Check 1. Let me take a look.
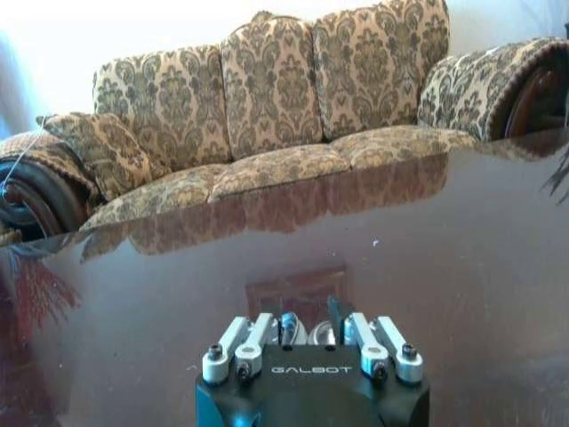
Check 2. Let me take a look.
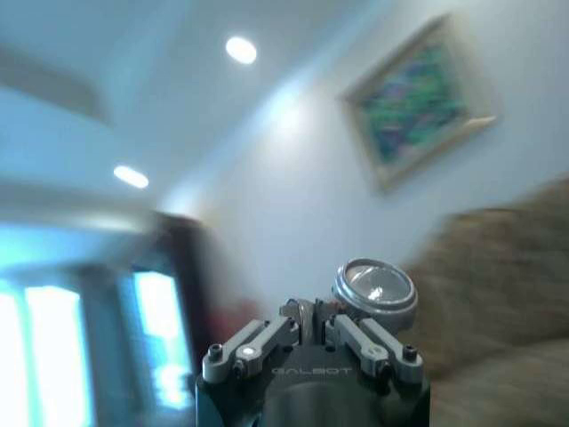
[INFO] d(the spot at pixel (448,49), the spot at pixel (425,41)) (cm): 16
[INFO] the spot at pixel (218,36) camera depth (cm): 205
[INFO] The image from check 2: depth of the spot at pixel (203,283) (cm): 287
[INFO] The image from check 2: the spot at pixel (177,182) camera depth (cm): 324
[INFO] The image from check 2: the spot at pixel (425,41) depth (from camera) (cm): 196
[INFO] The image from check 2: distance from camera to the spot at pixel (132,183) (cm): 297
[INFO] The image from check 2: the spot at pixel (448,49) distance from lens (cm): 189
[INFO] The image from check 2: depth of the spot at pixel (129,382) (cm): 296
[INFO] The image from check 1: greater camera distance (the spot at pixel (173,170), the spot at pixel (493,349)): spot at pixel (173,170)
